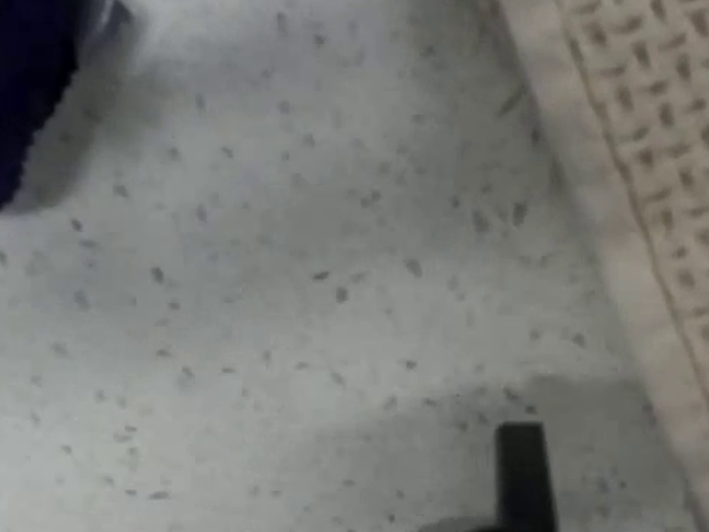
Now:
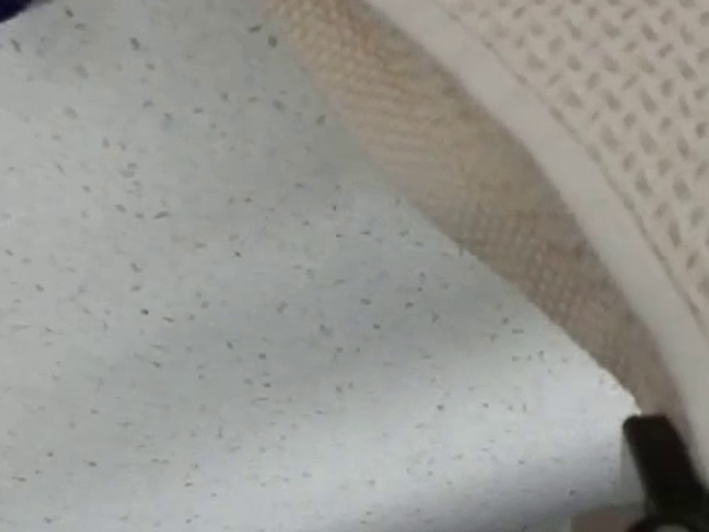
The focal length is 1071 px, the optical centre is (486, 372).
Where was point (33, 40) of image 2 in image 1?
[24, 253]
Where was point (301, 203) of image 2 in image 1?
[347, 505]
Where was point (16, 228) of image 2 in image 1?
out of view
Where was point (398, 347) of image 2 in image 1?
out of view
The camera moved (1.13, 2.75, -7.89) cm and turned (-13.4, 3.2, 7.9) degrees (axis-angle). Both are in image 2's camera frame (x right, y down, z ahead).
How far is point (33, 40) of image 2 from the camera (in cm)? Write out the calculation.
Match in image 1: (24, 253)
Lens distortion: small
Without the rotation = (24, 253) rotated by (13.4, -3.2, -7.9) degrees = (-105, 58)
Shift in x = -105 − 33 = -138 px
Pixels from centre = -105 − 486 = -591 px
Depth = (focal length × move right − pixels from centre × move ahead) / shift = (1071 × 1.13 − (-591) × (-7.89)) / (-138) = (1210.23 − 4662.99) / (-138) = -3452.76 / (-138) = 25.0 cm
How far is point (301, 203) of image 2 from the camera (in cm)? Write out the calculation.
Match in image 1: (347, 505)
Lens distortion: small
Without the rotation = (347, 505) rotated by (13.4, -3.2, -7.9) degrees = (289, 276)
Shift in y = 276 − 203 = 73 px
Pixels from centre = 276 − 372 = -96 px
Depth = (focal length × move down − pixels from centre × move ahead) / shift = (1071 × 2.75 − (-96) × (-7.89)) / 73 = (2945.25 − 757.44) / 73 = 2187.81 / 73 = 30.0 cm
